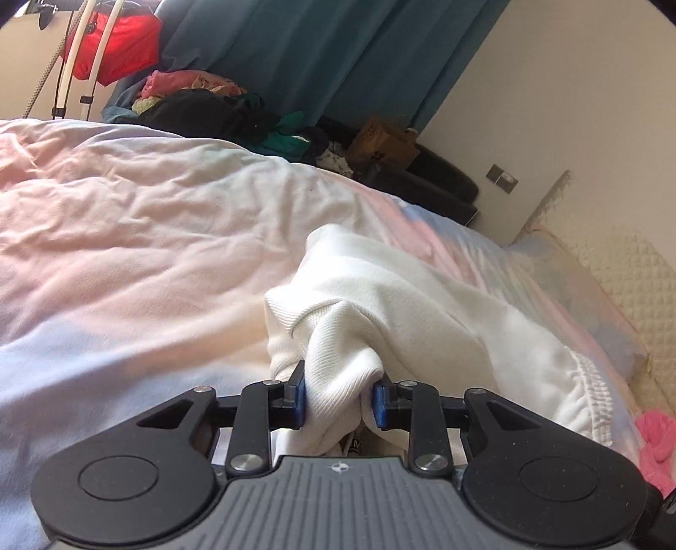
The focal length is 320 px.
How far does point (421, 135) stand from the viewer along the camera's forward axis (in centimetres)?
177.2

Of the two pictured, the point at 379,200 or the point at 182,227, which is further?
the point at 379,200

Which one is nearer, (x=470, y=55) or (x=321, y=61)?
(x=321, y=61)

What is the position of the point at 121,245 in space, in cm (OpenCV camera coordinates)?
(-15.8, -3.6, 18.6)

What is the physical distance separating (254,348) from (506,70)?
1966 millimetres

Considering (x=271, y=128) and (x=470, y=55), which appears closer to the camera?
(x=271, y=128)

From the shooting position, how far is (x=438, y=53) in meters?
1.36

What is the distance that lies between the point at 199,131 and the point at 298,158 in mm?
344

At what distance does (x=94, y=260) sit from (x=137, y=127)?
243 mm

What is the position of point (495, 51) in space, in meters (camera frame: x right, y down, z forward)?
(0.929, -1.459, 1.289)

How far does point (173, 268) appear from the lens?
19.7 cm

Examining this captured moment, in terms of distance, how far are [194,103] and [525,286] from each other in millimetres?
1022

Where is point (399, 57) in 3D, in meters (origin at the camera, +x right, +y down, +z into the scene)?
(0.321, -1.277, 1.323)

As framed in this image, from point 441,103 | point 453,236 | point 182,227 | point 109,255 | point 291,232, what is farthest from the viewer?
point 441,103

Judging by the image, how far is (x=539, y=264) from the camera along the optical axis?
88.5 centimetres

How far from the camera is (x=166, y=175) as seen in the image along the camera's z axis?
10.57 inches

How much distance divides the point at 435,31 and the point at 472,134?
0.66 metres

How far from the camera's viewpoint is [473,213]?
55.60 inches

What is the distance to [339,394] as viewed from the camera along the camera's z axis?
0.375ft

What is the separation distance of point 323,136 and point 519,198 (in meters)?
0.96

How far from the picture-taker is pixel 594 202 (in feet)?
3.09

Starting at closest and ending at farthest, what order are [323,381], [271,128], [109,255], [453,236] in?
[323,381]
[109,255]
[453,236]
[271,128]

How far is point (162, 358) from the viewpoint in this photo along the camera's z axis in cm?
14.3
